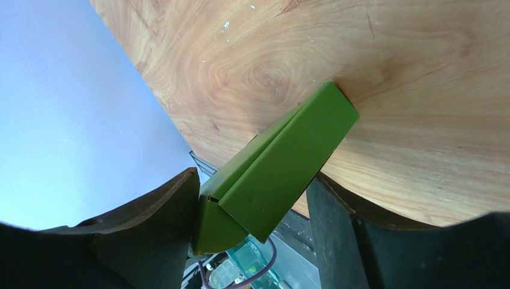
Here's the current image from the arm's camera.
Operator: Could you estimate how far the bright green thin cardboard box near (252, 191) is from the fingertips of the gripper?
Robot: About 37 millimeters.
